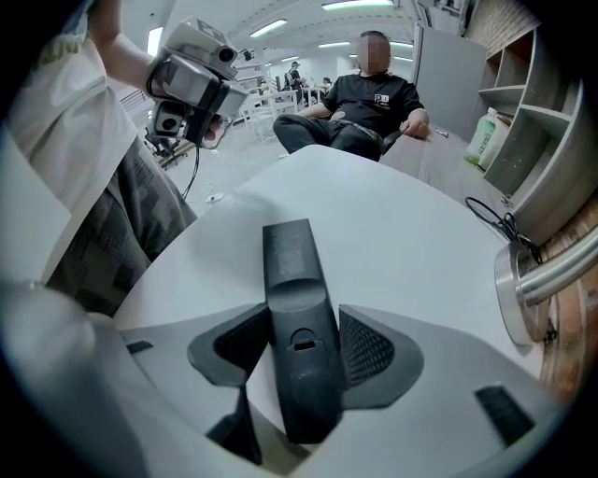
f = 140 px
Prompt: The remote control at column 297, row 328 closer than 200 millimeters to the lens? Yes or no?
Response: Yes.

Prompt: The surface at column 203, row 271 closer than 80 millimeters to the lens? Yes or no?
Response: No.

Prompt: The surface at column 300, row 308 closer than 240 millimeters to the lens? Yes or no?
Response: Yes.

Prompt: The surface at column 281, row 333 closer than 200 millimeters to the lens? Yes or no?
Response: Yes.

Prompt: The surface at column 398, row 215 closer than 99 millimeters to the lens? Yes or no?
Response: No.

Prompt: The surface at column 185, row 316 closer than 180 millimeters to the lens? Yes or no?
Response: Yes.

